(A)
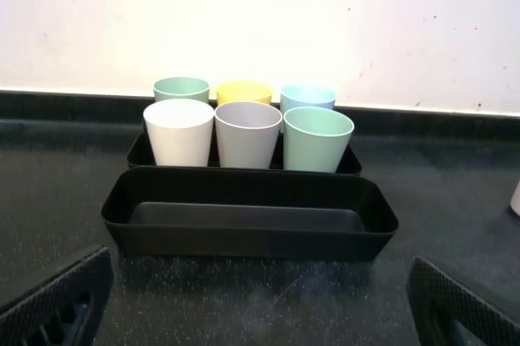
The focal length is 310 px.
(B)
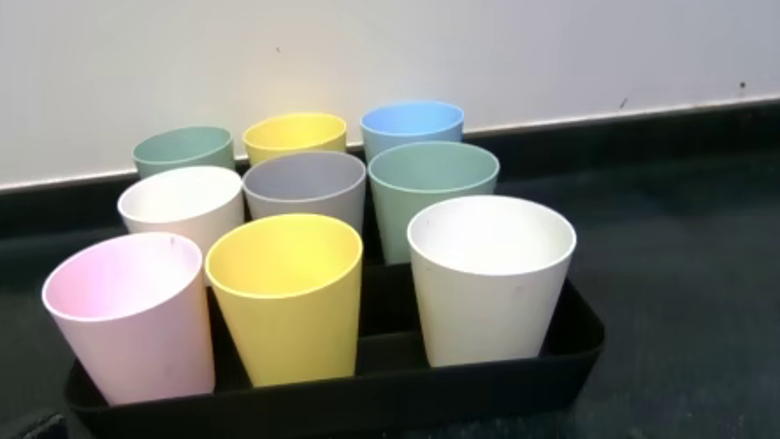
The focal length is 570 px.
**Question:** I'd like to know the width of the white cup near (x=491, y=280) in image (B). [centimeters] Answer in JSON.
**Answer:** {"estimate_cm": 6.8}

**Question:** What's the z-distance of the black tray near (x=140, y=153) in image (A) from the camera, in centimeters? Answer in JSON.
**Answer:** {"estimate_cm": 37.9}

